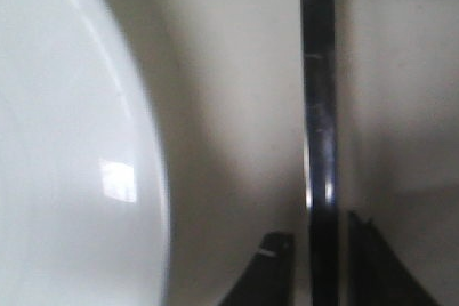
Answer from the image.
How far ahead along the tool axis is the round white plate near 61,218 from the TCP?
Answer: 1.8cm.
Give the up/down error between the gripper's forward axis and the round white plate near 61,218, measured in the wrist camera view.
Answer: Up 0.2cm.
Does aligning the hand with the round white plate near 61,218 involve moving right?
1. Yes
2. No
Answer: 2.
